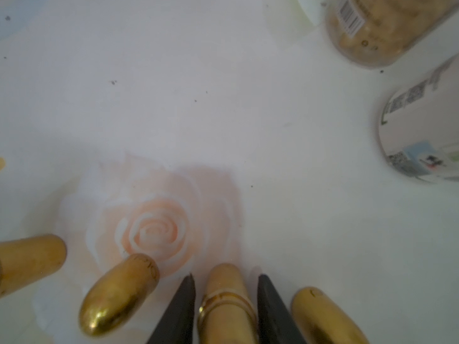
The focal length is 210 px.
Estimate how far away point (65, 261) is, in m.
0.10
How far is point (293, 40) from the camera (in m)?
0.12
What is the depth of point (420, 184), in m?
0.11
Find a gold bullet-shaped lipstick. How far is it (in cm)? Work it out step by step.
Location: (114, 298)
Opposite edges: (99, 278), (135, 312)
Size in pixels = √((135 − 99)² + (312 − 278)²) = 50 px
True size ≈ 1.7 cm
Distance from the camera = focal length × true size / size in pixels = 210 × 1.7 / 50 = 7.1 cm
